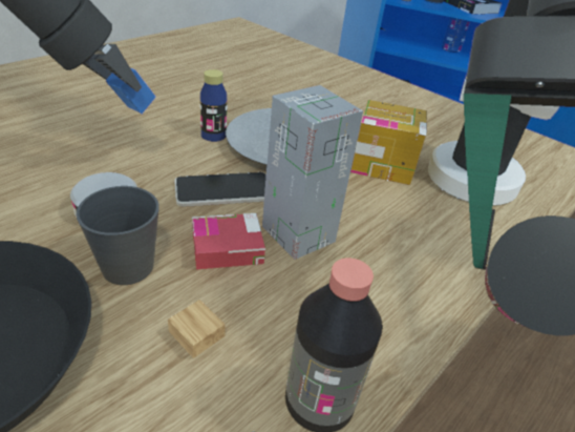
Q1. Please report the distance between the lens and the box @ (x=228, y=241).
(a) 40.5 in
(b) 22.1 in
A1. b

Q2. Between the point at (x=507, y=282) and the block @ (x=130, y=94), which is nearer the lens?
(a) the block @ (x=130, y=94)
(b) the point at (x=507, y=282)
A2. b

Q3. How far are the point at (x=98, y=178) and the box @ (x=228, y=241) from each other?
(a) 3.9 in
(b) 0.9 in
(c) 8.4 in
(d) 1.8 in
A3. c

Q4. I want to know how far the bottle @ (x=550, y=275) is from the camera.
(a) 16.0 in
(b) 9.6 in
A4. b

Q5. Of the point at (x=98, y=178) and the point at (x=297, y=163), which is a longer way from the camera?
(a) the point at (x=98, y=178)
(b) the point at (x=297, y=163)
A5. a

